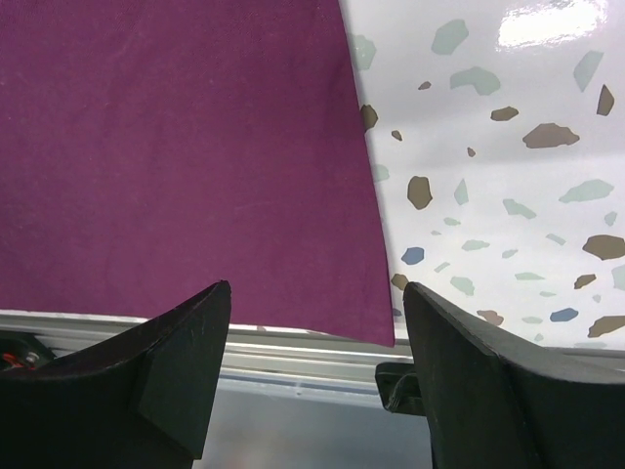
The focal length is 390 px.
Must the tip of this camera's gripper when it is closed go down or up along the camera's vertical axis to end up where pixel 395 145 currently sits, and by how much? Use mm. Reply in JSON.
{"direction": "up", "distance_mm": 63}

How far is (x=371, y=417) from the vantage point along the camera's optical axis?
1.259 feet

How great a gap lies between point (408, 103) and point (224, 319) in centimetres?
11.8

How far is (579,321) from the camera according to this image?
0.765ft

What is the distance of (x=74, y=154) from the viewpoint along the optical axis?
0.758ft

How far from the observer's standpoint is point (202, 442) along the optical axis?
0.370 feet

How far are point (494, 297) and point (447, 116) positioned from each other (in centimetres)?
12.4

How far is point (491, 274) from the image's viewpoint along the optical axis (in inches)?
8.79

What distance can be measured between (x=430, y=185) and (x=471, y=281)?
0.244ft

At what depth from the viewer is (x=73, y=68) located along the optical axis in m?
0.190

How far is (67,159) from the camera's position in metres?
0.235

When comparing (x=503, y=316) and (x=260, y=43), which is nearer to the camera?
(x=260, y=43)

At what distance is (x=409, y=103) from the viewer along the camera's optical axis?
0.546ft

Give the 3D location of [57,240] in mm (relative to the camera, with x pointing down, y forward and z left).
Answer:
(0, 298, 207)

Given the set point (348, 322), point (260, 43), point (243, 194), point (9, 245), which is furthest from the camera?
point (9, 245)

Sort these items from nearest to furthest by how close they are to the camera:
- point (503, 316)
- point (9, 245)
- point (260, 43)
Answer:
1. point (260, 43)
2. point (503, 316)
3. point (9, 245)

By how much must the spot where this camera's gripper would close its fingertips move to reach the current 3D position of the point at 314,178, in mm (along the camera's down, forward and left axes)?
(-51, 54, 1)

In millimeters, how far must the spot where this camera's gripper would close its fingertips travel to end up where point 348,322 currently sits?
132

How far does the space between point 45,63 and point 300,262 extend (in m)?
0.173

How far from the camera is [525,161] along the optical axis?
172mm

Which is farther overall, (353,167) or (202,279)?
(202,279)

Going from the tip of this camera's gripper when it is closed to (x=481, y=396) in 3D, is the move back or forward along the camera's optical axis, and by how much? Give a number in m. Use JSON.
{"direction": "back", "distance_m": 0.071}

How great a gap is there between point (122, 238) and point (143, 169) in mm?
75

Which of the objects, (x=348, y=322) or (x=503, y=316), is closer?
(x=503, y=316)

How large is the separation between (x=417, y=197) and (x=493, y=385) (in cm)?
13.7

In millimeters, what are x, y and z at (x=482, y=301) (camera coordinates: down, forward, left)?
(38, 240, -102)

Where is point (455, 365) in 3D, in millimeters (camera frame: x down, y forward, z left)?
(30, 93, -33)
